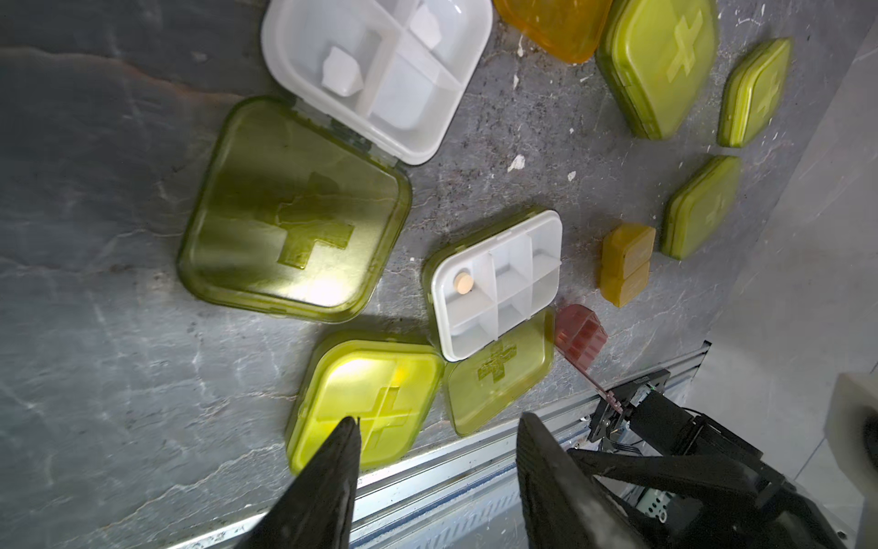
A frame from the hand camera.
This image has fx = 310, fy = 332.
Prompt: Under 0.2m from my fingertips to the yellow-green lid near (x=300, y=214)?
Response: yep

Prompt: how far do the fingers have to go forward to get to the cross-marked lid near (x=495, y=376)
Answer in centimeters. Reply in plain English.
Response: The cross-marked lid near (x=495, y=376) lies ahead of the gripper tips, along the gripper axis, by 9.9cm.

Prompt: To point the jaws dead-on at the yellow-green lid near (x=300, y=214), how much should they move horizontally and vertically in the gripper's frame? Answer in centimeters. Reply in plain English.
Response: To center the yellow-green lid near (x=300, y=214) on the tool axis, the gripper moves 5.3cm left and 5.0cm up.

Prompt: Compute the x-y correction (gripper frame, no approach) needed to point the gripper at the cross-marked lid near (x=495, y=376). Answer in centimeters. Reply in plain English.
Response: The sideways and vertical offset from the gripper's axis to the cross-marked lid near (x=495, y=376) is 4.1cm right and 7.8cm down.

